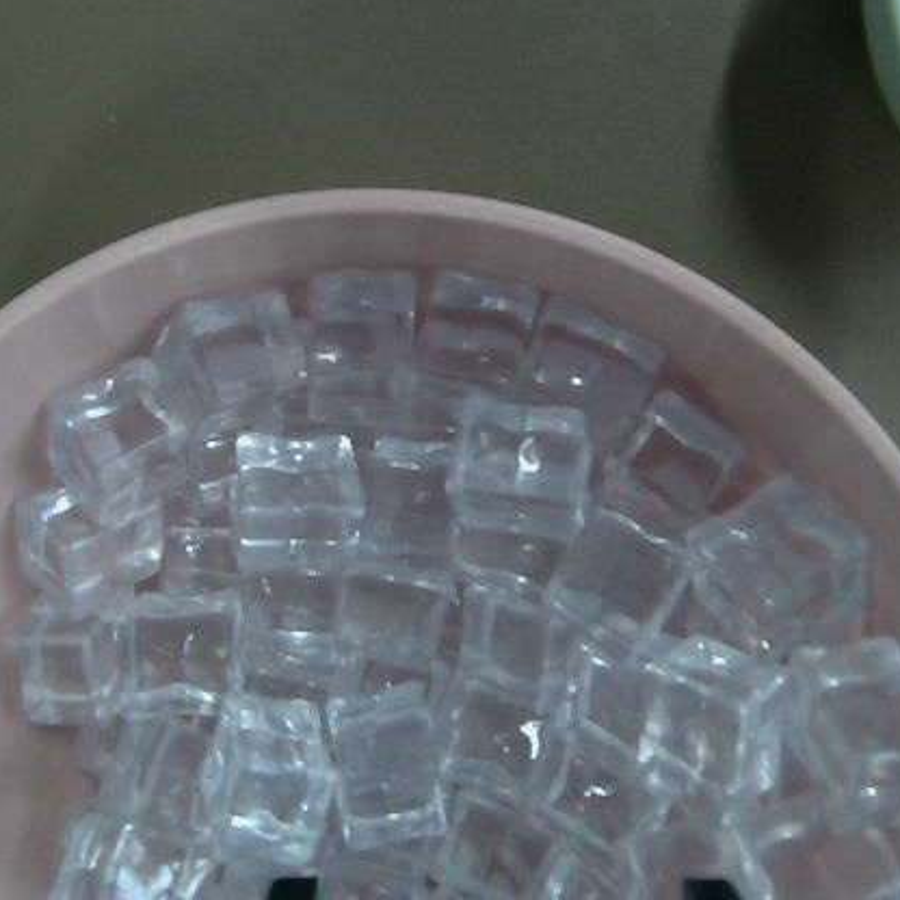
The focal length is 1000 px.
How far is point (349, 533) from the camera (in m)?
0.203
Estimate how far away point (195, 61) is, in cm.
24.8
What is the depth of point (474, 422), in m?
0.192
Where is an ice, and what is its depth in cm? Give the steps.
Pixel: (870, 736)
Edge pixels: (862, 640), (890, 824)
Size in the image = √((890 - 862)² + (824 - 640)²) = 186 px
Physical size ≈ 3.1 cm
Distance = focal length · physical size / size in the image = 1000 · 3.1 / 186 = 16.7 cm
